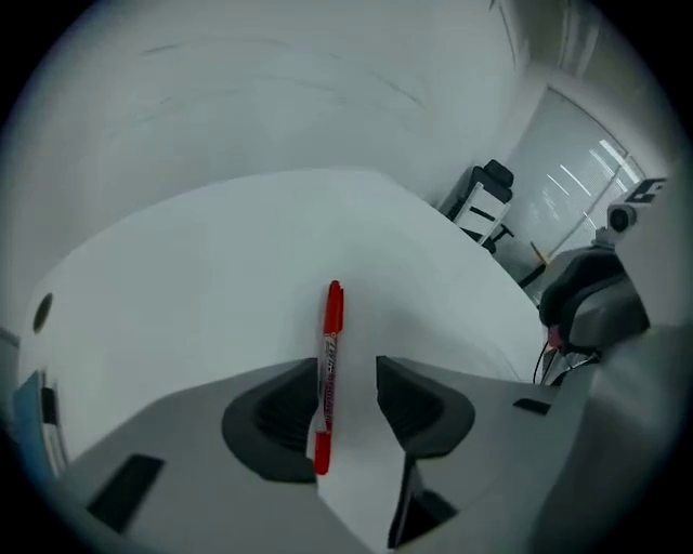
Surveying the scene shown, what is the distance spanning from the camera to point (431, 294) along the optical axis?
0.607 ft

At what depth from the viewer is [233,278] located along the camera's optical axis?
137 millimetres

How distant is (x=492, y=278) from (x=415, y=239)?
0.184 metres

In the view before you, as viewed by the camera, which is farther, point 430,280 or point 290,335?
point 430,280

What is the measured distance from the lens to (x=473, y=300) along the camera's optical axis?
0.663 ft

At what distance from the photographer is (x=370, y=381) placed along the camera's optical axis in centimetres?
11.4

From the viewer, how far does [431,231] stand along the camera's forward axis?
0.288 metres

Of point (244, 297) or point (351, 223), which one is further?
point (351, 223)

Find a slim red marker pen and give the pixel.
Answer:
(327, 368)

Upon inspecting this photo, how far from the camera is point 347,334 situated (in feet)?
0.434

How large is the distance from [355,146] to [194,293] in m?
0.694

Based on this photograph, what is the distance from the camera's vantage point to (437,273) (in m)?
0.213

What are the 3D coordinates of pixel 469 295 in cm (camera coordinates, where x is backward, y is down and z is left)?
(-20.5, 2.6, -18.1)

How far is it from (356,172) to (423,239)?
0.280m

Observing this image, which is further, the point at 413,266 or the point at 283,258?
the point at 413,266

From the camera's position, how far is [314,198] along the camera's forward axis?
25.6 centimetres

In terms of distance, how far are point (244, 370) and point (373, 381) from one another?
0.315ft

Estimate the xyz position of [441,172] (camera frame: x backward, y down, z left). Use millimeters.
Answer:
(-1019, -812, -732)
